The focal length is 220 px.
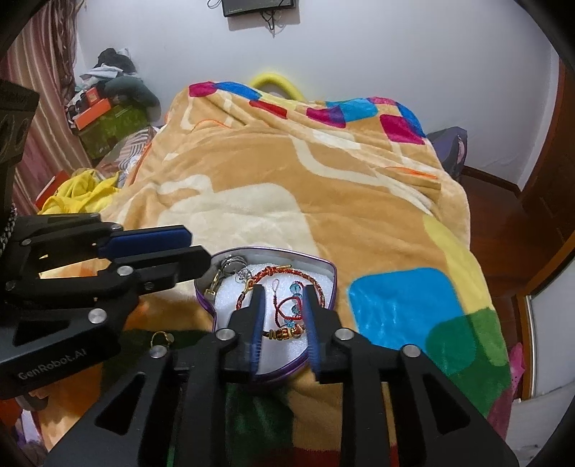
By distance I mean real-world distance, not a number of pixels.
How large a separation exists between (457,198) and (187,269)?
44.3 cm

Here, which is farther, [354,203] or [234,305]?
[354,203]

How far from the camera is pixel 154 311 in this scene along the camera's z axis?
163 millimetres

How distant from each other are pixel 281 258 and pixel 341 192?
0.120 meters

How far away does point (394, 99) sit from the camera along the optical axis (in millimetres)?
997

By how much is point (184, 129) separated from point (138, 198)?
1.037ft

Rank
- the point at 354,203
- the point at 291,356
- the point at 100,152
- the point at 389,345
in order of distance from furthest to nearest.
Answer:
the point at 100,152 > the point at 354,203 > the point at 389,345 > the point at 291,356

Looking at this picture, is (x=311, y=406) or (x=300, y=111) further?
(x=300, y=111)

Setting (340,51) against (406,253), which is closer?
(406,253)

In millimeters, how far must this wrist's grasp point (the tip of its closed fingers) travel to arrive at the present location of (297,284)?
30

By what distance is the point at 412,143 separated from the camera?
441mm

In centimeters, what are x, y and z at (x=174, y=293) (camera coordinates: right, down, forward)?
(-9.0, 4.8, 17.2)

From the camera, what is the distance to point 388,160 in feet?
1.322

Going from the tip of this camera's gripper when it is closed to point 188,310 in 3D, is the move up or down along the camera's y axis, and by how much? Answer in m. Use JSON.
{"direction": "down", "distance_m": 0.022}

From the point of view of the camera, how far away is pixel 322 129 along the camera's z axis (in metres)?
0.518

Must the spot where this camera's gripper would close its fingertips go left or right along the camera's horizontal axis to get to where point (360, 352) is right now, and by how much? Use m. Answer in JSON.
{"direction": "right", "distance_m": 0.027}

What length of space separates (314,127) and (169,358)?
1.902ft

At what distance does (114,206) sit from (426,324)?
460 millimetres

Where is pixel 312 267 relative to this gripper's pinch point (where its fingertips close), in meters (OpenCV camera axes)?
(0.023, -0.015, 0.032)

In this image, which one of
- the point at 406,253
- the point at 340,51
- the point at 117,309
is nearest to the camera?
the point at 117,309

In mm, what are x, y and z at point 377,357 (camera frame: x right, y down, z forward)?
(35, 43, 65)

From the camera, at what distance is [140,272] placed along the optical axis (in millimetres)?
86

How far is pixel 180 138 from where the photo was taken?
465 mm

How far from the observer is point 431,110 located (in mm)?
952

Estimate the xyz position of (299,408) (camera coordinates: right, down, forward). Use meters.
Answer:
(0.012, 0.106, 0.108)

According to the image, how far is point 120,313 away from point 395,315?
0.564ft

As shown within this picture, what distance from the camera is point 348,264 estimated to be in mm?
184
